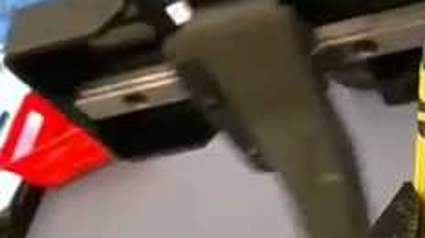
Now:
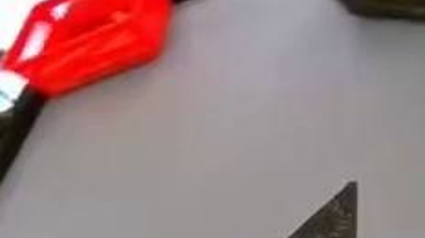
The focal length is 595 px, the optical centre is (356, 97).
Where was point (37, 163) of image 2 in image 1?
out of view
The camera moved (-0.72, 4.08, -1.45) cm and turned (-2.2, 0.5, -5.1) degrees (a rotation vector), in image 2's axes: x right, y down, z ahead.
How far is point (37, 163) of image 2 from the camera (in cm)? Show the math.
Match in image 1: out of view, so can't triangulate
Depth: about 52.4 cm
